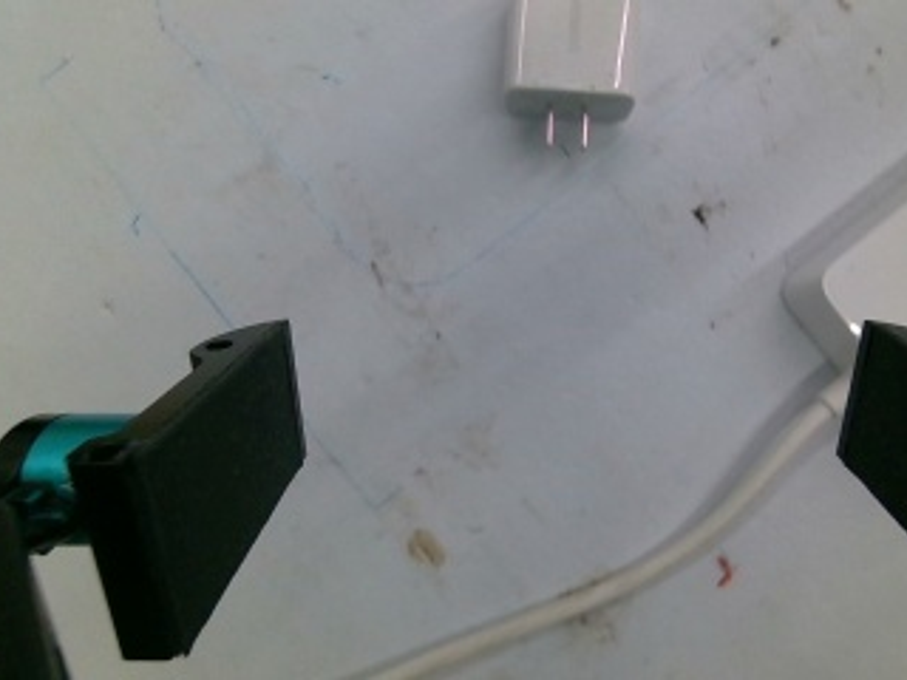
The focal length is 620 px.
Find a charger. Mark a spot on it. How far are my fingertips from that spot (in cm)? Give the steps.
Where the fingertips would meet: at (568, 380), depth ~ 11.4 cm
Charger: at (568, 77), depth ~ 21.5 cm
Forward = object depth - fingertip depth = 21.5 - 11.4 = 10.1 cm
Right of the fingertips ~ 0.9 cm
Down from the fingertips ~ -9.9 cm
Straight-line distance = sqrt(forward**2 + right**2 + down**2) = sqrt(10.1**2 + 0.9**2 + (-9.9)**2) = 14.2 cm
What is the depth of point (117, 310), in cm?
23.3
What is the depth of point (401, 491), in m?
0.23
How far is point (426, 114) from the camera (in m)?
0.24
